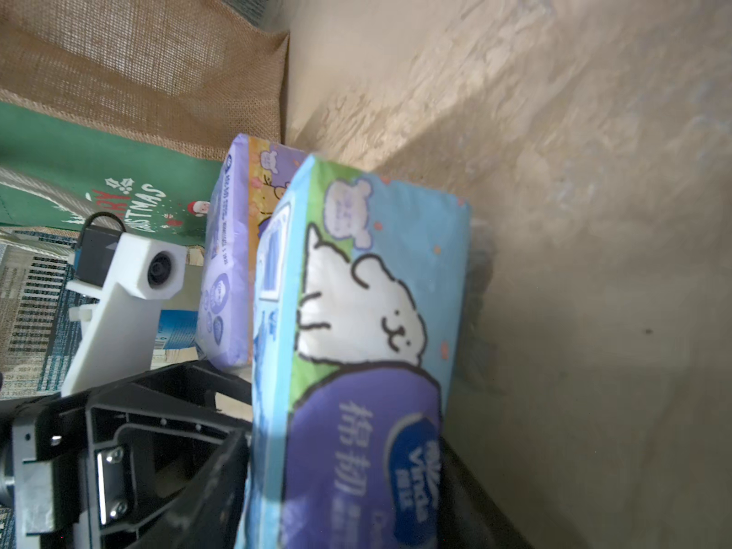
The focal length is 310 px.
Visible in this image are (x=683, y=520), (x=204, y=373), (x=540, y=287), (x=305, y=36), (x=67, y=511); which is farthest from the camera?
(x=305, y=36)

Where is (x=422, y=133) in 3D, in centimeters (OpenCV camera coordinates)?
(2.6, -6.2, 15.0)

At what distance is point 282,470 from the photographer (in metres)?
0.068

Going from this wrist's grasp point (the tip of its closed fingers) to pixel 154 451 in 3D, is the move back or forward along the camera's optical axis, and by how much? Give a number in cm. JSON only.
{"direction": "forward", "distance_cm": 4.7}

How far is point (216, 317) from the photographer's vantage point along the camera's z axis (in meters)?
0.175

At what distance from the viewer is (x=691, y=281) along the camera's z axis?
0.258 ft

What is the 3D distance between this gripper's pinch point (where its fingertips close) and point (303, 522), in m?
0.028

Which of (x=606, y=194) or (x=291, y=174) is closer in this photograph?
(x=606, y=194)

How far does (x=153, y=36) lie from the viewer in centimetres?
24.5

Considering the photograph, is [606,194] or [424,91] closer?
[606,194]

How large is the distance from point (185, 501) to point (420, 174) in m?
0.138

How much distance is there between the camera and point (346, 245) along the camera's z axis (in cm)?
7.2

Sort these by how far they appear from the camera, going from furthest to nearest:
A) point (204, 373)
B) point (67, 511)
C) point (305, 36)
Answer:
point (305, 36)
point (204, 373)
point (67, 511)

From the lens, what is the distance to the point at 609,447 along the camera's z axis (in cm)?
8.5

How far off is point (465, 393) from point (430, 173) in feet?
0.286

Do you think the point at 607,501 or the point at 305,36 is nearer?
the point at 607,501

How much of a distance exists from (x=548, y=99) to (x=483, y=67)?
0.111ft

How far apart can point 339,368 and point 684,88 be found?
4.14 inches

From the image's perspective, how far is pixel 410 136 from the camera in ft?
0.511

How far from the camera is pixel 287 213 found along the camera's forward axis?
0.253ft

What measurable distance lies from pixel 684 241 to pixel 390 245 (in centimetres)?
6.8

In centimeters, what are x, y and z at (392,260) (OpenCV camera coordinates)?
(0.6, -0.3, 7.6)

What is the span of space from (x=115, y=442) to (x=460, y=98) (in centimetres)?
20.9

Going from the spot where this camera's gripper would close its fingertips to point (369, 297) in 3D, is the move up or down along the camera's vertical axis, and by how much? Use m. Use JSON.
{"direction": "up", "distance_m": 0.045}

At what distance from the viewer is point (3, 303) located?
582mm

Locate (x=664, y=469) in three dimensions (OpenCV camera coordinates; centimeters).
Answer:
(6.6, 4.1, 7.8)

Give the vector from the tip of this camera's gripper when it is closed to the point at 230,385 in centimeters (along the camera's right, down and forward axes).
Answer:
(-7.7, 1.6, 9.3)
